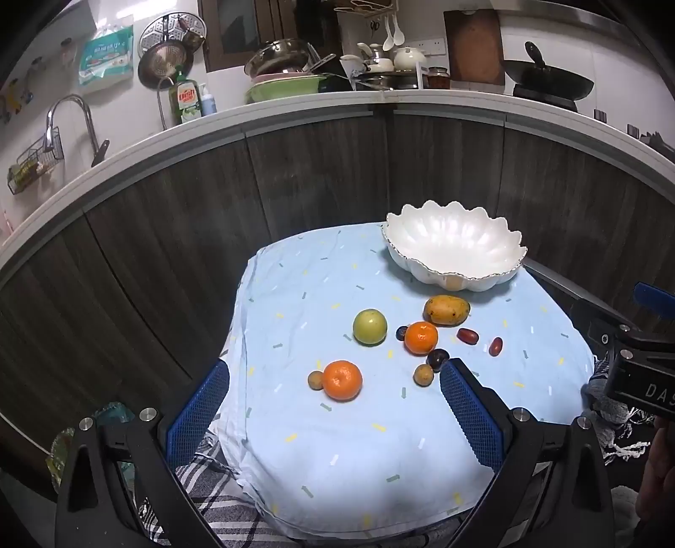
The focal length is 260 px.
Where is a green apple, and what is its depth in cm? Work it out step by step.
Position in the image: (369, 326)
Edges: (369, 309), (369, 345)
Size in pixels = 345 - 309 = 36 px
Real size ~ 4.9 cm
Distance = focal length * real size / size in pixels = 260 * 4.9 / 36 = 35.4 cm
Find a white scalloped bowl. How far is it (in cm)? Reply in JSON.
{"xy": [455, 248], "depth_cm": 50.9}
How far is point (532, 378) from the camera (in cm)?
25.8
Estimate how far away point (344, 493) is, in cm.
20.2
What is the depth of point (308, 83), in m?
0.732
